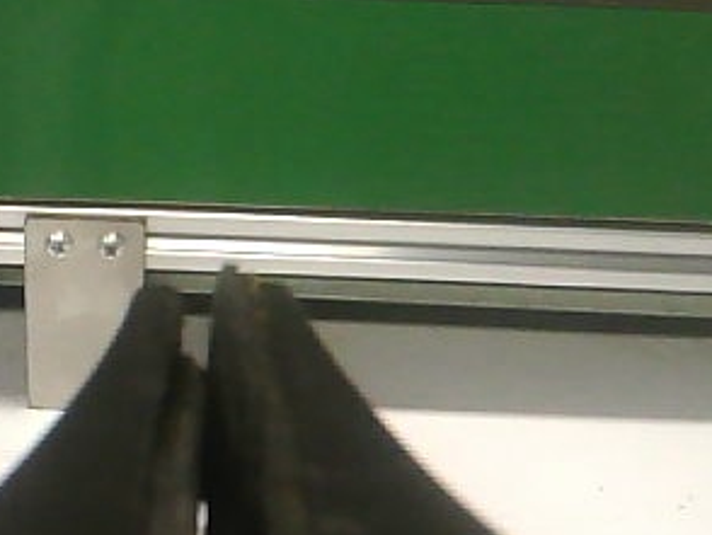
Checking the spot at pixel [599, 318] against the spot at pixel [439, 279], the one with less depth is the spot at pixel [439, 279].
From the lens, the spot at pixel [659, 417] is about 39.0 cm away.
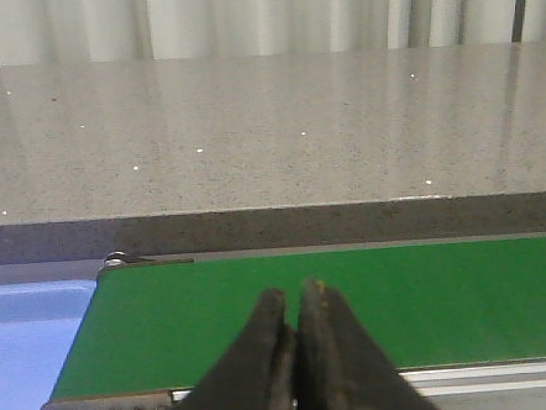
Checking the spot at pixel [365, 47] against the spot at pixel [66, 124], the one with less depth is the spot at pixel [66, 124].
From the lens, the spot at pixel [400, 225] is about 55.8 cm away.
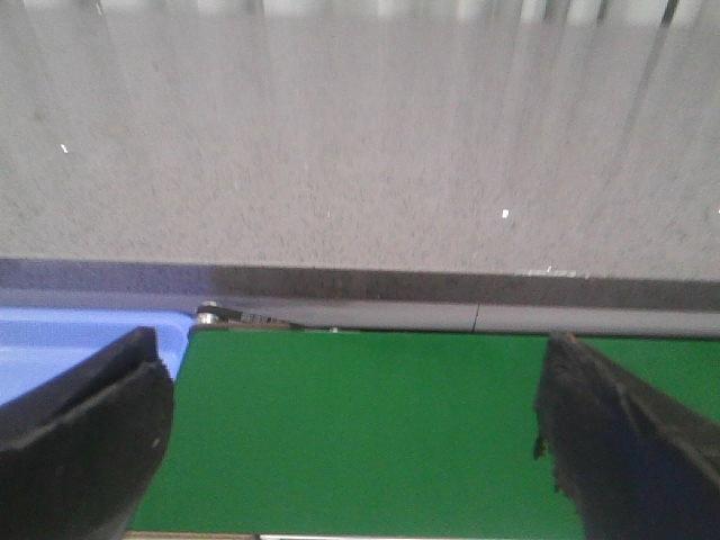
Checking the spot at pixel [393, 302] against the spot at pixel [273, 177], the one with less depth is the spot at pixel [393, 302].
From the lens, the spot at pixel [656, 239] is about 47.9 cm away.
